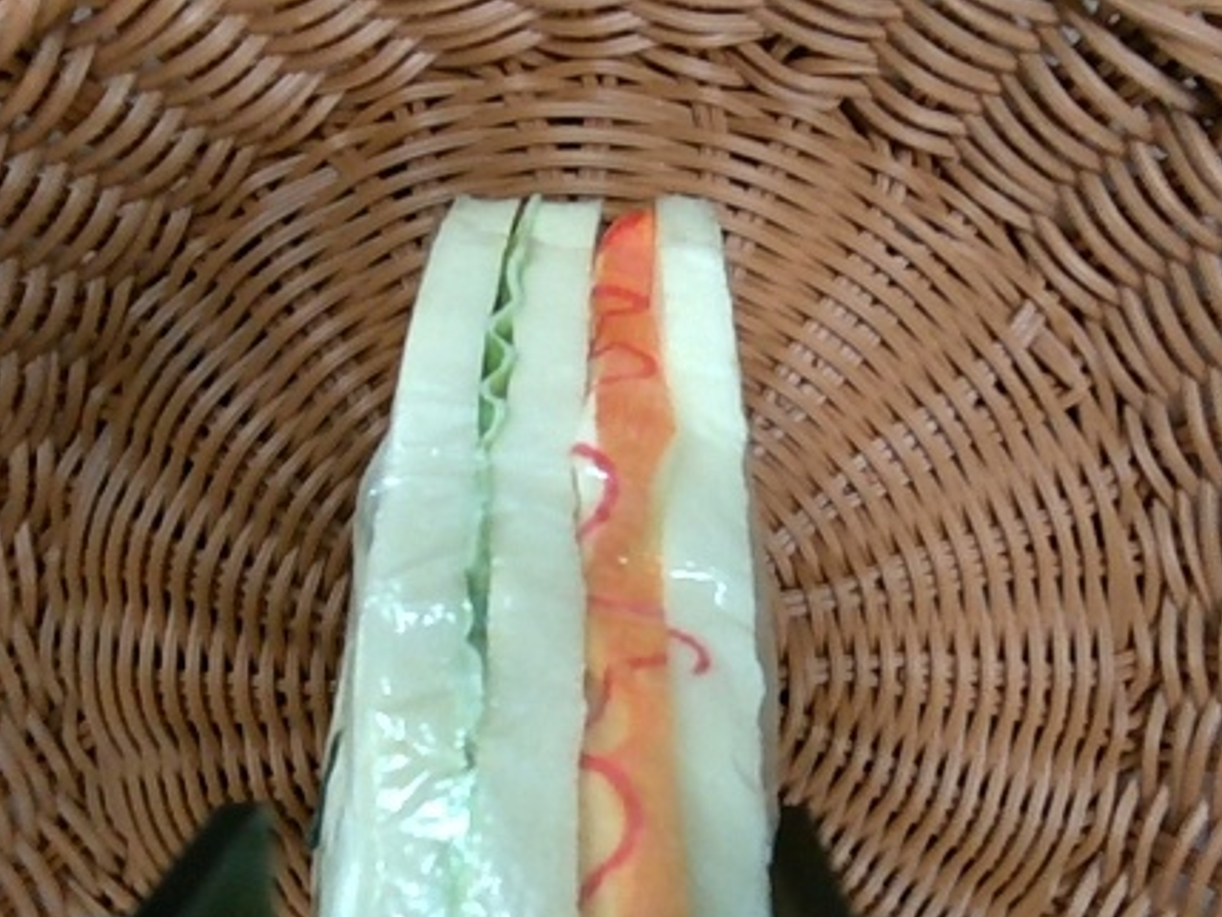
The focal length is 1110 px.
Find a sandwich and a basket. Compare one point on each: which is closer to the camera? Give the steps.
Sandwich: at (554, 733), depth ~ 12.9 cm
Basket: at (1052, 363), depth ~ 20.5 cm
Depths: 12.9 < 20.5
Closer: sandwich
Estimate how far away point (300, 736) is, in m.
0.218
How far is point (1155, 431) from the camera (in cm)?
20.2
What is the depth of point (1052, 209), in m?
0.192
